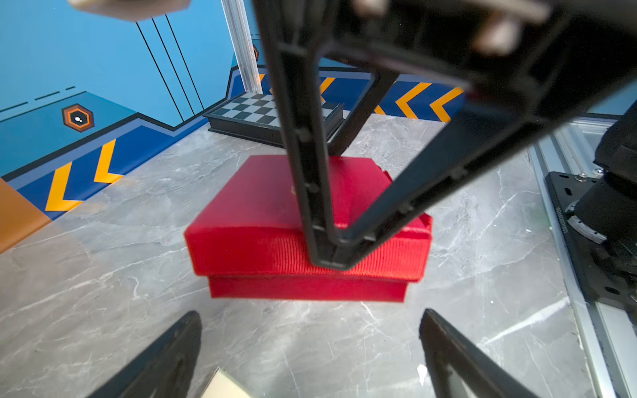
Lateral shift needed to align the end effector with the red box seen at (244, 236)? No need to be exact. -> left by 0.02 m
The red box is how far from the camera? No need to be exact. -> 0.08 m
Up or down relative to the camera picture to get the arm pointing at the red box? -> up
